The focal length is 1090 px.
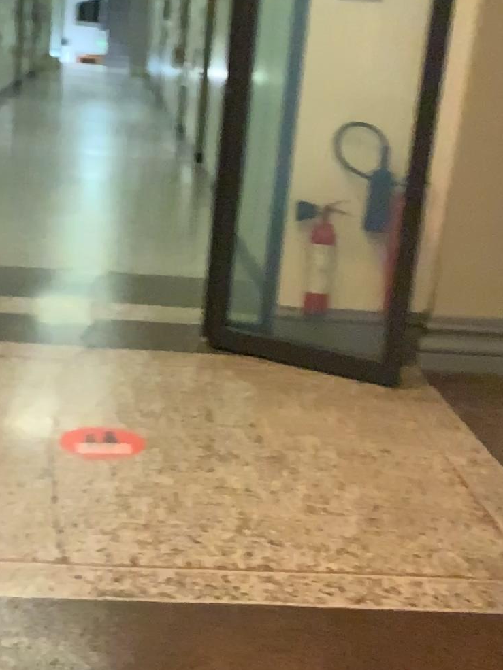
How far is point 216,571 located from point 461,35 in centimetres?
279

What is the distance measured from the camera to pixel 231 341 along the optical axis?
495 cm

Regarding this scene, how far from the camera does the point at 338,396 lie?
4442mm

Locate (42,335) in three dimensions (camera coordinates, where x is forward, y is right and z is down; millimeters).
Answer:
(4749, -913, 4)

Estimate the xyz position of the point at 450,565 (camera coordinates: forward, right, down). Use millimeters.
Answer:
(3106, 566, 655)

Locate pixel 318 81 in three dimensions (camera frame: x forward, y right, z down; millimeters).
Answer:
(4790, 293, -1118)

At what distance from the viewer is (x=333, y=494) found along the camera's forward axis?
3.52 m

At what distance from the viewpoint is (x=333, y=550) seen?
3.13 meters

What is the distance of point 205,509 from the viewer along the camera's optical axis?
130 inches

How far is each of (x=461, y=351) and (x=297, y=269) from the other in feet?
2.71

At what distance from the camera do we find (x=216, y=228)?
4913 millimetres

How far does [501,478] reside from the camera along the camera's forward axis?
375cm

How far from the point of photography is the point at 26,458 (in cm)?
353

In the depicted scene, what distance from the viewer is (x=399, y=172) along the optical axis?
16.0 ft
